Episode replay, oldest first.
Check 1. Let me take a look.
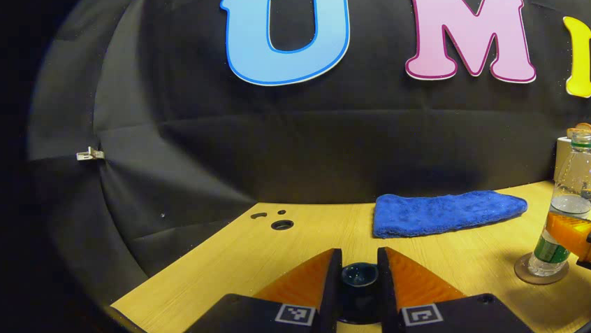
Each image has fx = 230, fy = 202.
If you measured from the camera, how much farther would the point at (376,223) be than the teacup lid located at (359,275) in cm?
29.0 centimetres

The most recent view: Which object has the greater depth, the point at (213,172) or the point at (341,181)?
The point at (213,172)

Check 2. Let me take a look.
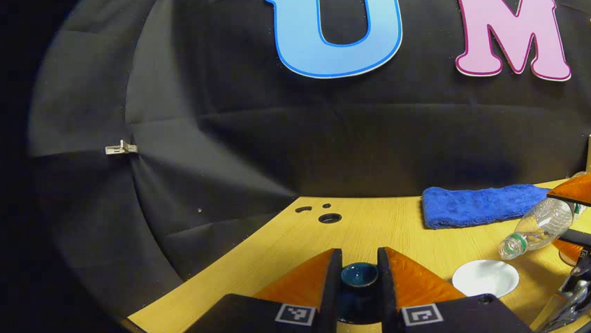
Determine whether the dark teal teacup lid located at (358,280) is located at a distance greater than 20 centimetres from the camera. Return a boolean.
False

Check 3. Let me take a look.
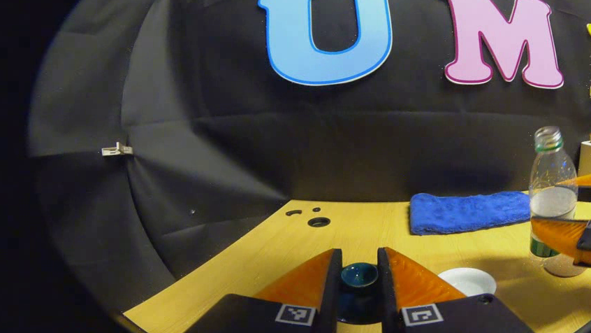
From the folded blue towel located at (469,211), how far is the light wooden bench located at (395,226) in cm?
17.6 centimetres

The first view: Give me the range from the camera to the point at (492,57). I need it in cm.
26.6 centimetres

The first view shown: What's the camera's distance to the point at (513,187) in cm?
38.3 centimetres

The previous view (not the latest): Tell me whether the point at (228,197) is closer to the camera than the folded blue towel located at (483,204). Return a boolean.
False

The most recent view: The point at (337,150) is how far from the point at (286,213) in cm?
23.5 centimetres

